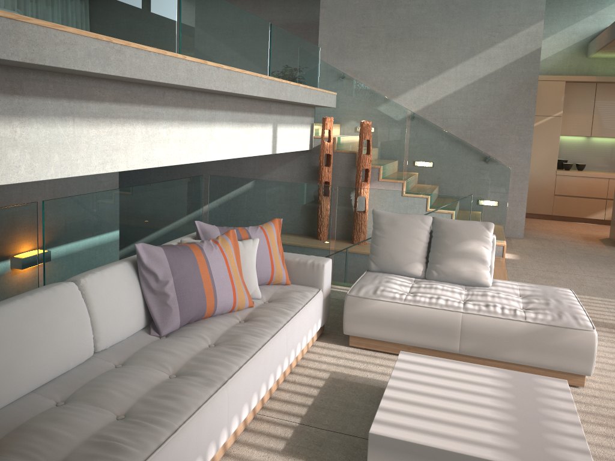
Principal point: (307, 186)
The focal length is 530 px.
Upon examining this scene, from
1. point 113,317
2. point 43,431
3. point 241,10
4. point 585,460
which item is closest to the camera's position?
point 43,431

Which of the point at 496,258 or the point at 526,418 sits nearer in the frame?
the point at 526,418

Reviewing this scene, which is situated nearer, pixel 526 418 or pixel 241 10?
pixel 526 418

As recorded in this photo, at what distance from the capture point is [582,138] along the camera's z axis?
32.3 ft

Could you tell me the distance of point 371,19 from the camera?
8212 mm

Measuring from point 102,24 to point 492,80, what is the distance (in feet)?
20.1

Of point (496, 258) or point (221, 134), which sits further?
point (496, 258)

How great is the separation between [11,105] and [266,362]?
182cm

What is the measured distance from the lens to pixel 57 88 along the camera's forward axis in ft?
9.42

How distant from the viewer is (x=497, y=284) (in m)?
4.07

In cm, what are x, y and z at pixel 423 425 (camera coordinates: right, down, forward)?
(52, 107, 237)

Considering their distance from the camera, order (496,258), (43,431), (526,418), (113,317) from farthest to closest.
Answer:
(496,258), (113,317), (526,418), (43,431)

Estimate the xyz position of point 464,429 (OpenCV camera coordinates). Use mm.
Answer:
(696, 1080, 2352)

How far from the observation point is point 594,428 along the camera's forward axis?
9.37 feet

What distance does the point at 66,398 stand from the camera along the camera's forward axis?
2233mm

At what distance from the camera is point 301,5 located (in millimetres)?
11272

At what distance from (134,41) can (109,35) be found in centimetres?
24

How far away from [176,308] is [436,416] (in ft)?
4.75

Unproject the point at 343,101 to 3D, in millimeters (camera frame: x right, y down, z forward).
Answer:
(480, -1132, 7129)

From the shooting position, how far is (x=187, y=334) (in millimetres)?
2876

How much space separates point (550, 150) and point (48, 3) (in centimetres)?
884

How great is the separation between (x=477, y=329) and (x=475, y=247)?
784 millimetres

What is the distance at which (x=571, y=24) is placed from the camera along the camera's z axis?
970cm
